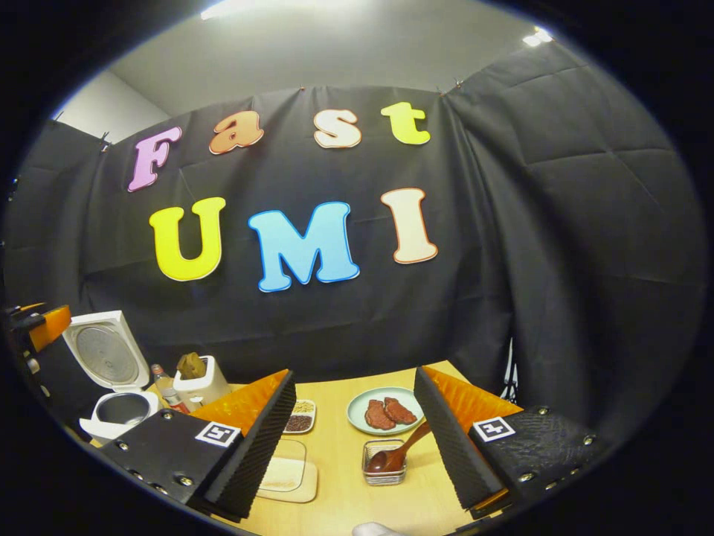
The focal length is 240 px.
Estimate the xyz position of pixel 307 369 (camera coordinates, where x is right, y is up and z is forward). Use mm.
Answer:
(-179, -419, 793)

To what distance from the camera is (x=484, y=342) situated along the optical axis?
31.56 inches

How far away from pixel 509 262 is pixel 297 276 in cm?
75.6

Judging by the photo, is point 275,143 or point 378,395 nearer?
point 378,395

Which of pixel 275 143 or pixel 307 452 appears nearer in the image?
pixel 307 452

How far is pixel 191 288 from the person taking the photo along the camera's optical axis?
716 millimetres

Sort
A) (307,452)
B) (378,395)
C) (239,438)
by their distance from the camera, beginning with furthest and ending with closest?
1. (378,395)
2. (307,452)
3. (239,438)

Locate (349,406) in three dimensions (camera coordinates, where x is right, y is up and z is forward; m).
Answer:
(-0.016, -0.396, 0.518)

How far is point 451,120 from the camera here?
91.5cm

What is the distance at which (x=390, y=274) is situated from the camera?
84.5 cm

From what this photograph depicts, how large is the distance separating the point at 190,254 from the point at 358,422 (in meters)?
0.81

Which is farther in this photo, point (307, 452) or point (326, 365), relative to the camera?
point (326, 365)

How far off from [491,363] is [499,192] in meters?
0.77

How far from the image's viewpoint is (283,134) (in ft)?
2.61

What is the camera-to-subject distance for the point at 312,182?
2.669 feet

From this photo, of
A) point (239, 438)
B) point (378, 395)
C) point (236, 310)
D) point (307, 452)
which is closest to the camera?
point (239, 438)

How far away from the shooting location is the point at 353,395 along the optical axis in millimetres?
598

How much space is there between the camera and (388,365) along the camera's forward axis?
832 millimetres

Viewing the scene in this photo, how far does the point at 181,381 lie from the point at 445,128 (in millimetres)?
1473

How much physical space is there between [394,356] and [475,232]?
0.65 metres

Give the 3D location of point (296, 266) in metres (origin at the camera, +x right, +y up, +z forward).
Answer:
(-0.205, 0.005, 0.798)

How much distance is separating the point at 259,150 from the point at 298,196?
0.921 feet

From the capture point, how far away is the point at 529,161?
615 mm
